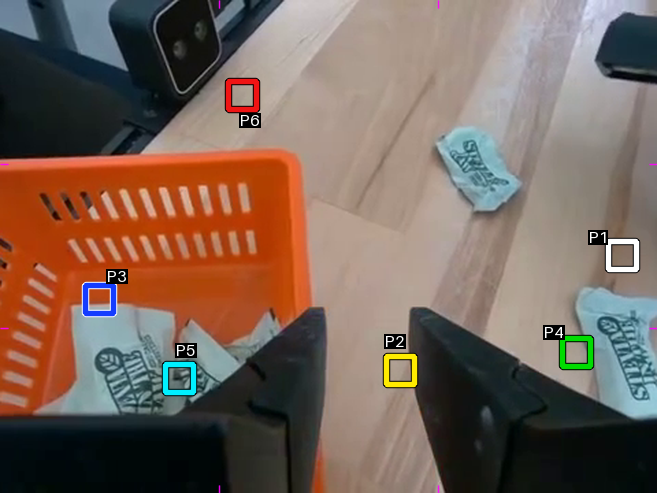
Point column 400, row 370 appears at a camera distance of 170 millimetres.
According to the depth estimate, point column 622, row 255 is 201 millimetres from the camera.
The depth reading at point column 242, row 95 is 244 millimetres.
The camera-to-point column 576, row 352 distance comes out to 177 millimetres.
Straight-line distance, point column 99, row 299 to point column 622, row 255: 228 millimetres.
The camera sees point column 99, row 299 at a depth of 178 millimetres.
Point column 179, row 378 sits 156 millimetres from the camera.
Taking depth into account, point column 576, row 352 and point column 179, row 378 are 153 millimetres apart.
